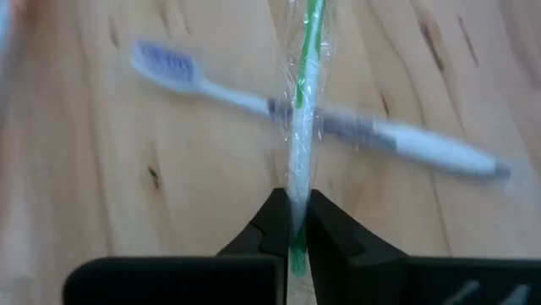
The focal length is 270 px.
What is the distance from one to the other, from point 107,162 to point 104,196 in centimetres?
1.6

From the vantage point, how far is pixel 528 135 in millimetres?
139

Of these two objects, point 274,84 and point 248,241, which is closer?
point 248,241

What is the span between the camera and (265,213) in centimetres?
8.1

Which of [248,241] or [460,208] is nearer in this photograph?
[248,241]

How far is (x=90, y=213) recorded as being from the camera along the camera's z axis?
0.123m

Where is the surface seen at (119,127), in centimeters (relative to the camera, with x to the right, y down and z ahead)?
(-7.2, -1.2, 13.0)

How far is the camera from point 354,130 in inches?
5.32

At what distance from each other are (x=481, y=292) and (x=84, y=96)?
0.159 m

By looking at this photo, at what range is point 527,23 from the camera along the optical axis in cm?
15.1

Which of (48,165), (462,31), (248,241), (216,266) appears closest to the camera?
(216,266)

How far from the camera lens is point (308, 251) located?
90 mm

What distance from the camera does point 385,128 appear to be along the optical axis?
5.35 inches

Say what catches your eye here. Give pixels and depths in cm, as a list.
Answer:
- handle (295, 203): 9.3 cm

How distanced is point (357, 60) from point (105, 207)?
0.465 ft

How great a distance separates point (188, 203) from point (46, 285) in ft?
0.222

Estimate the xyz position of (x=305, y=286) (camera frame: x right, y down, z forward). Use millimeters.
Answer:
(16, 59, 122)

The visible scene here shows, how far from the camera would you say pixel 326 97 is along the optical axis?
138mm
